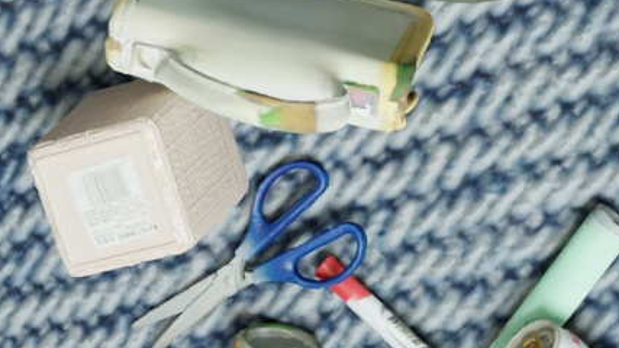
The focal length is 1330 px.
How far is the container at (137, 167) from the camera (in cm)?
76.2
